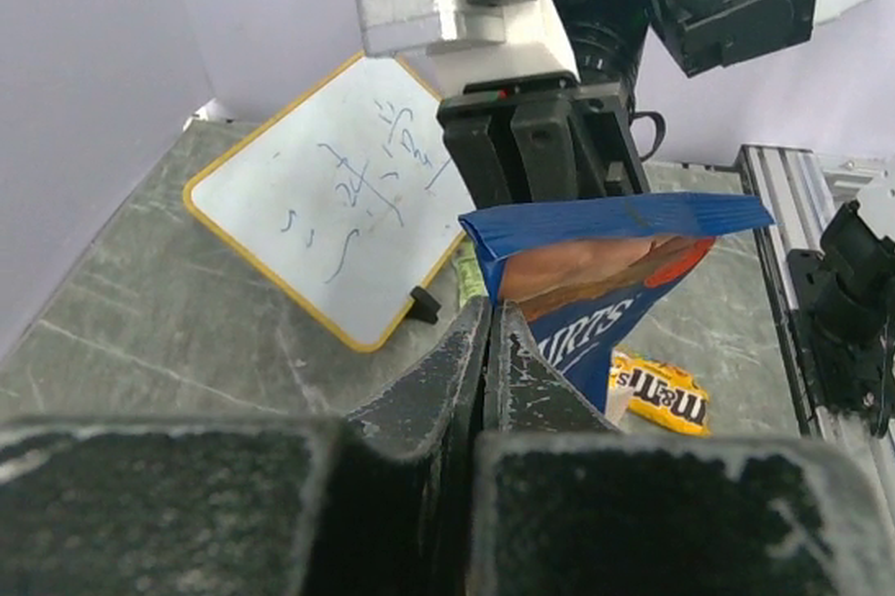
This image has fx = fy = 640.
Prompt: Ignore everything else; how wide is the white board seen at column 344, row 195?
Response: 0.208 metres

Prompt: closer to camera: the dark blue chip bag seen at column 583, row 267 or the white board seen at column 344, row 195?
Response: the dark blue chip bag

